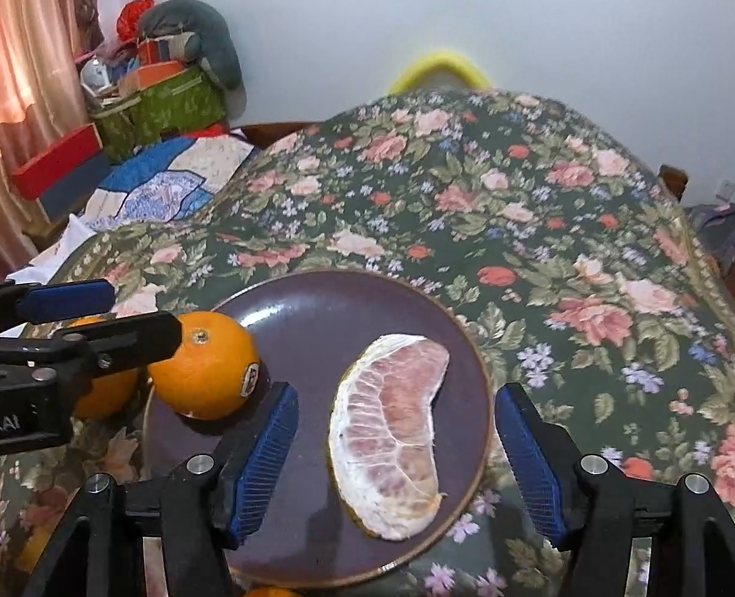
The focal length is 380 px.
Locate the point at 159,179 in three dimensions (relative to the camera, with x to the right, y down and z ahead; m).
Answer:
(-0.530, -0.298, 0.816)

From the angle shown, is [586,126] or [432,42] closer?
[586,126]

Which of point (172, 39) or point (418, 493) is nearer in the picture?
point (418, 493)

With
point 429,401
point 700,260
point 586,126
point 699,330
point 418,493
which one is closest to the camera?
point 418,493

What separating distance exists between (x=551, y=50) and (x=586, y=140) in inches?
33.98

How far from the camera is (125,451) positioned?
0.599ft

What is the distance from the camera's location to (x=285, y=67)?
131.6cm

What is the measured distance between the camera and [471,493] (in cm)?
14.3

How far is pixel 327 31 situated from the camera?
116.2cm

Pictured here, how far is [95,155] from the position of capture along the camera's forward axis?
0.826 meters

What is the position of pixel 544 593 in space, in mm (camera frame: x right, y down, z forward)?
(75, 131, 114)

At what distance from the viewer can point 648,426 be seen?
0.163 meters

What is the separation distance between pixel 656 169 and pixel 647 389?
1426mm

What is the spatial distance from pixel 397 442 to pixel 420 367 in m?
0.046

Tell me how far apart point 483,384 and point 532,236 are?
20.3cm

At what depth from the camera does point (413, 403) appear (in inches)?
6.97

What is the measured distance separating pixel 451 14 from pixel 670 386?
1.316 metres

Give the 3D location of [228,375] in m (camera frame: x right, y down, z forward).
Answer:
(-0.071, 0.038, 0.179)

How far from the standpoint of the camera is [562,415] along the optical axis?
17.4 cm

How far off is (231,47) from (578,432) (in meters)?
1.700

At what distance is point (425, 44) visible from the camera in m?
1.103

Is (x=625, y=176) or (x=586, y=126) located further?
(x=586, y=126)

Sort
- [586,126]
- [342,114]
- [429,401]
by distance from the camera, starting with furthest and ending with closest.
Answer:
1. [342,114]
2. [586,126]
3. [429,401]
